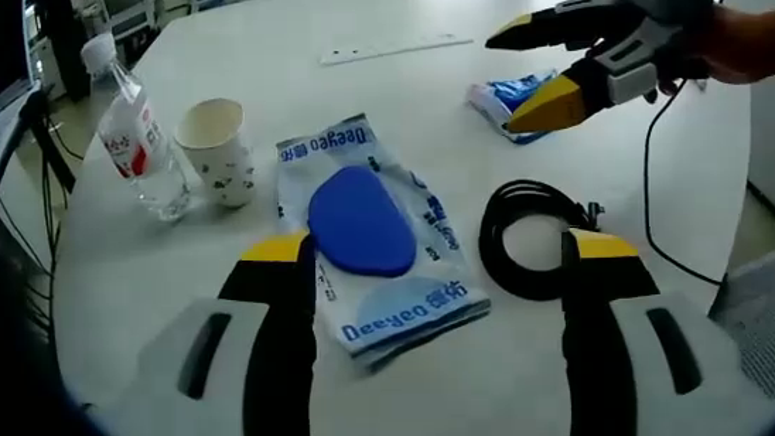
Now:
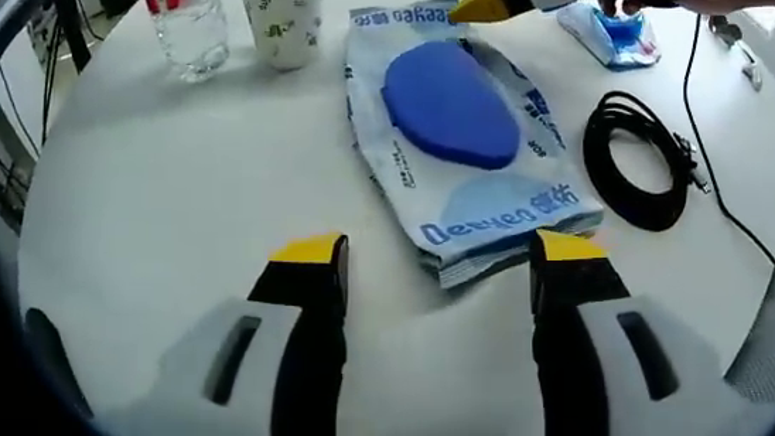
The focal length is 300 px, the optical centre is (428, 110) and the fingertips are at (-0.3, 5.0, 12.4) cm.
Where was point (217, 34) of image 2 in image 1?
[177, 184]
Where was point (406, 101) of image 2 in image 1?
[325, 231]
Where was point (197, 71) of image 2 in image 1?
[169, 211]
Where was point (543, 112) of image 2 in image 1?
[440, 218]
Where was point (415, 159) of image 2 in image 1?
[335, 277]
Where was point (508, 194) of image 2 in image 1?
[407, 295]
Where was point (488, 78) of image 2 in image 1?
[391, 194]
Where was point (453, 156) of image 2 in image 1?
[362, 272]
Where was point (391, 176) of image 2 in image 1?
[318, 294]
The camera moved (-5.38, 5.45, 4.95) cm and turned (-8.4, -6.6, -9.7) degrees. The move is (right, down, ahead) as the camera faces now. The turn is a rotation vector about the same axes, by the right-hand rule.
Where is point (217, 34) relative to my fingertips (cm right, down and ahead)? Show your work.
In image 1: (177, 184)
Lens distortion: too large to triangulate
Depth by eye ≈ 17.5 cm
Right of the camera ≈ -15.6 cm
Down from the camera ≈ -5.6 cm
From the fingertips = (right, down, depth) - fingertips = (-15.6, -5.6, 17.5) - (-0.3, 5.0, 12.4) = (-15.3, -10.6, 5.1) cm
Would closing now pinch that exact spot? no
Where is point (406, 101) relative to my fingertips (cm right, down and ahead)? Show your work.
In image 1: (325, 231)
Lens distortion: too large to triangulate
Depth by eye ≈ 18.0 cm
Right of the camera = (x - centre x) · depth / focal length = (406 - 428) · 18.0 / 300 = -1.3 cm
Down from the camera = (y - centre y) · depth / focal length = (101 - 110) · 18.0 / 300 = -0.5 cm
From the fingertips = (right, down, depth) - fingertips = (-1.3, -0.5, 18.0) - (-0.3, 5.0, 12.4) = (-1.0, -5.5, 5.6) cm
Would closing now pinch that exact spot? no
